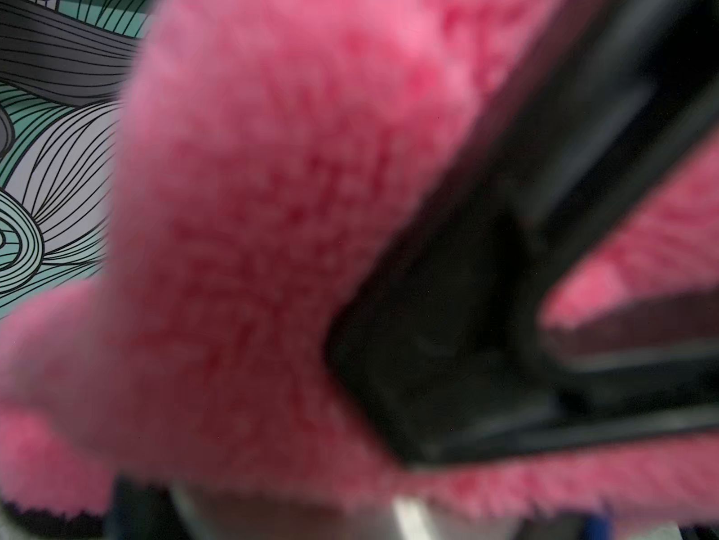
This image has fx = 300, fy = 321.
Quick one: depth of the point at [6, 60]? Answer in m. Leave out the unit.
0.381

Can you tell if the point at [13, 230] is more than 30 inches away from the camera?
no

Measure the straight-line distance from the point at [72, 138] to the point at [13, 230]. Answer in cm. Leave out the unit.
14.8

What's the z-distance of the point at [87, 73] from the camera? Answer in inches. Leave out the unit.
17.8

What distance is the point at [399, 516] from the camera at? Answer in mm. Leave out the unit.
42

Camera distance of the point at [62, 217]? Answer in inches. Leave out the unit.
18.1

